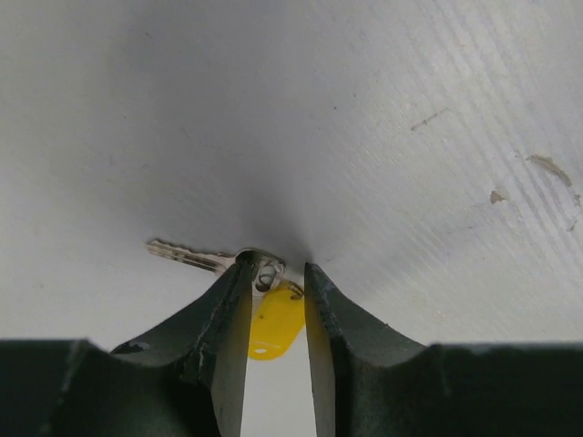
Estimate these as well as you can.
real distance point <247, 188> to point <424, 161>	5 cm
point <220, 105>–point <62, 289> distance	12 cm
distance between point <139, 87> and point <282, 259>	8 cm
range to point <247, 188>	13 cm
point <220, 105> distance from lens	11 cm
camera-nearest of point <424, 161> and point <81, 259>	point <424, 161>
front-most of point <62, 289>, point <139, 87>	point <139, 87>
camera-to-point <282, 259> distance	15 cm
